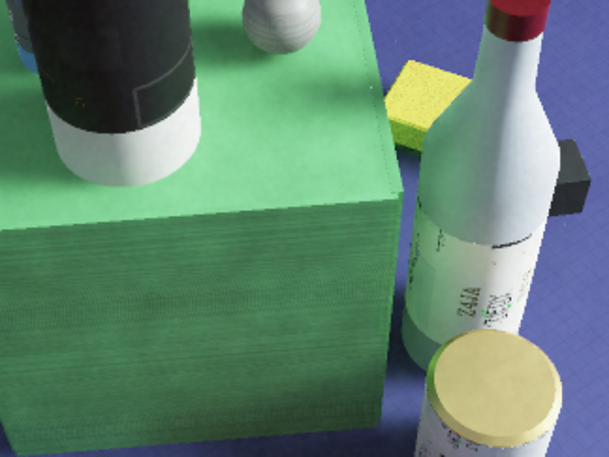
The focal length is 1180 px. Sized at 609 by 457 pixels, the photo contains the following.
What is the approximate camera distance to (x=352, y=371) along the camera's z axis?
2.327 feet

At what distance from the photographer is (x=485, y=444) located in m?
0.643

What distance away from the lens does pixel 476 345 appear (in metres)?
0.676

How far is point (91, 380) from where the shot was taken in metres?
0.689

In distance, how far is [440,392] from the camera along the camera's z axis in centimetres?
65.7

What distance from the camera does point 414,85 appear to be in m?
0.907

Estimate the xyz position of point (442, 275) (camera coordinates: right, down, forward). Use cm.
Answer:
(8.1, 2.8, 70.4)

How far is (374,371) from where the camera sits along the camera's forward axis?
0.712m

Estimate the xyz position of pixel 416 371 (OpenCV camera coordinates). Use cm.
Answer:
(7.4, 9.4, 79.2)

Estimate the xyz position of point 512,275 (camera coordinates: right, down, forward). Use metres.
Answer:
(0.121, 0.027, 0.698)

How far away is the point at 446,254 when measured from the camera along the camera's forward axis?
2.256ft

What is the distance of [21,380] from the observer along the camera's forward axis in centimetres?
68.2
